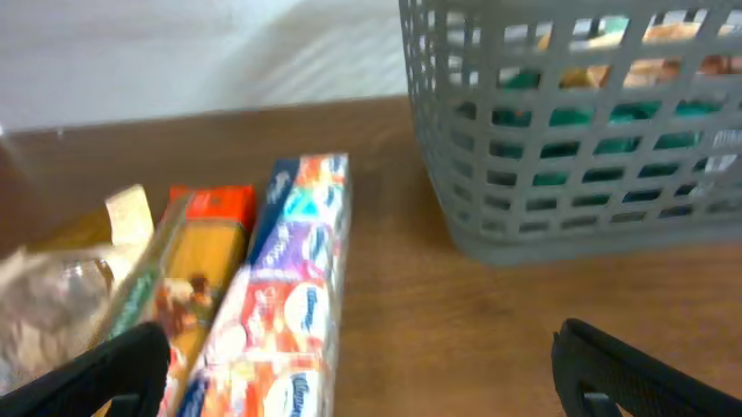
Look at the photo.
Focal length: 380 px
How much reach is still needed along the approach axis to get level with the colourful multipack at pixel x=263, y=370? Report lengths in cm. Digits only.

6.6

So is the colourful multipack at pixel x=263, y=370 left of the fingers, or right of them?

left

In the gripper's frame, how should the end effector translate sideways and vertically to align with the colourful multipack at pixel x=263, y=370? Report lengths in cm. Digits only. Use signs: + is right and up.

[-5.5, -8.7]

